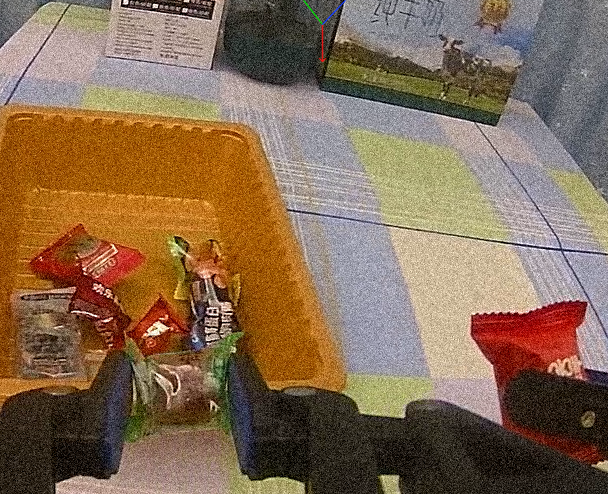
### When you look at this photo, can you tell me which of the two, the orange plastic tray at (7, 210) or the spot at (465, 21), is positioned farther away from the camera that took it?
the spot at (465, 21)

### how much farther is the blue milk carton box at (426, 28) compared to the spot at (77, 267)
35.1 centimeters

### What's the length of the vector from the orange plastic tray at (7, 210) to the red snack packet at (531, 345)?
34.4 centimeters

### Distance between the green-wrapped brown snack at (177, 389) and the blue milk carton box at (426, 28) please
68.2 centimeters

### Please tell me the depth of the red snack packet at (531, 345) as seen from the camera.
20.5 centimeters

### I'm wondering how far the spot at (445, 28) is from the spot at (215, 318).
53.0 centimeters

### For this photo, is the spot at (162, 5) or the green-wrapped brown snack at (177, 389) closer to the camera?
the green-wrapped brown snack at (177, 389)

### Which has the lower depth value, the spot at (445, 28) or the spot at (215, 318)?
the spot at (215, 318)

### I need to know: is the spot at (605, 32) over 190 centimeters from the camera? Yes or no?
no

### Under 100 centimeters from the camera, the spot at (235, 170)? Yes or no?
yes

